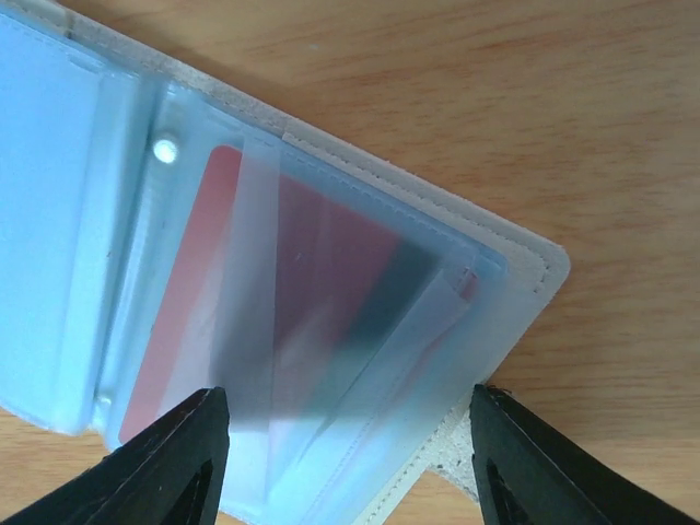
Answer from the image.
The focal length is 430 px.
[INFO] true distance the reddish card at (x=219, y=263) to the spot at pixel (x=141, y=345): 0.032 m
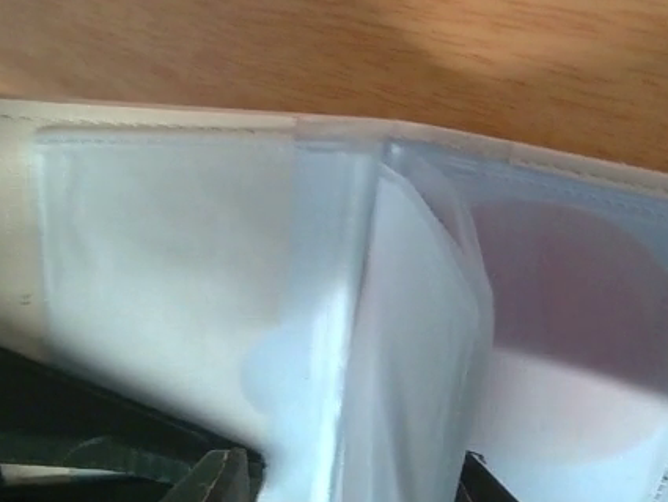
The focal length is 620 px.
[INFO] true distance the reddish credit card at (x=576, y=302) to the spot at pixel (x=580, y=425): 0.026 m
